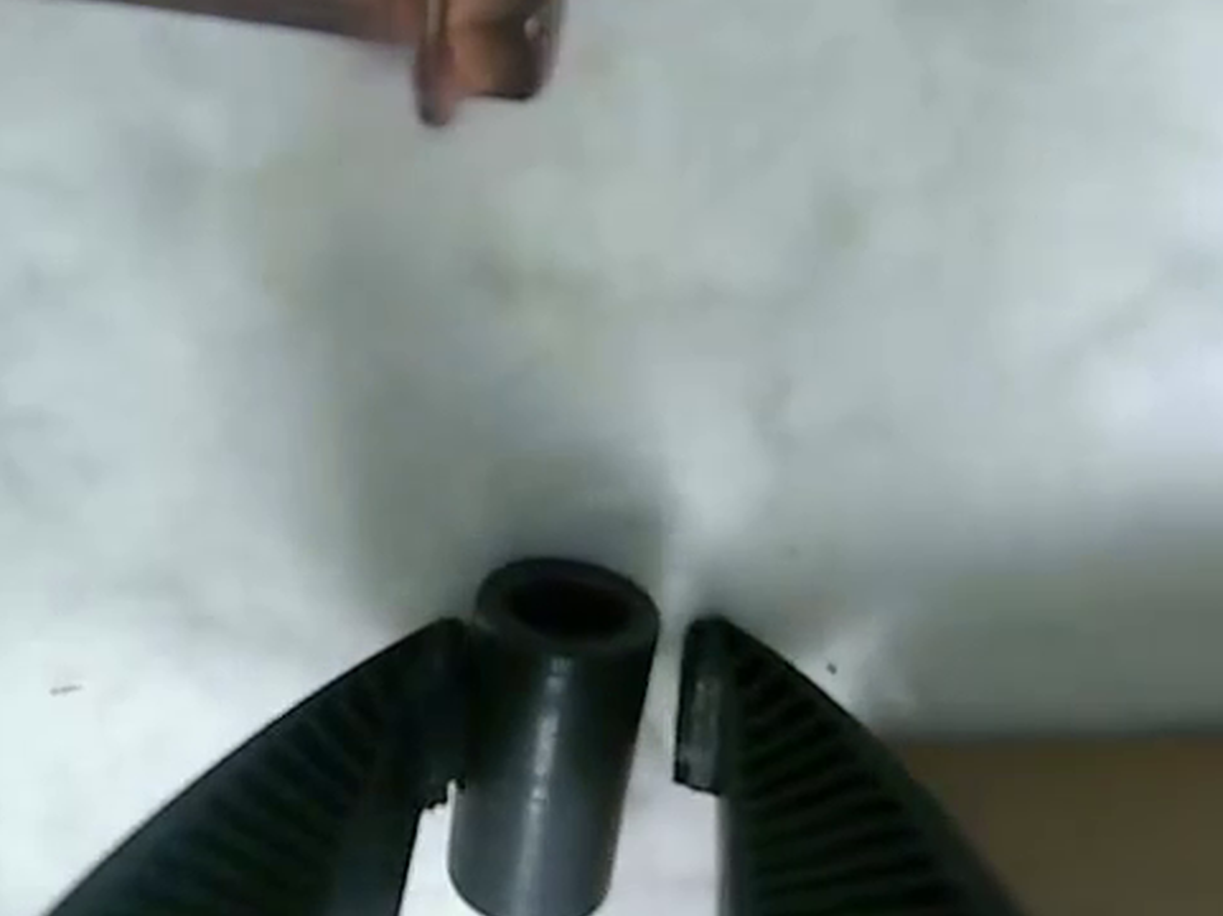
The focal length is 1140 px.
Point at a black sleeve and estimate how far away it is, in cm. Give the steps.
Position in the image: (560, 777)
Endpoints: (470, 730), (633, 760)
Size in the image = sqrt((633 - 470)**2 + (760 - 730)**2) = 166 px
True size ~ 1.7 cm
Distance from the camera = focal length * true size / size in the image = 1140 * 1.7 / 166 = 11.7 cm
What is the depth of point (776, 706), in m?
0.108
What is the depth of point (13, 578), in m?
0.121
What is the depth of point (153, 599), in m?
0.122
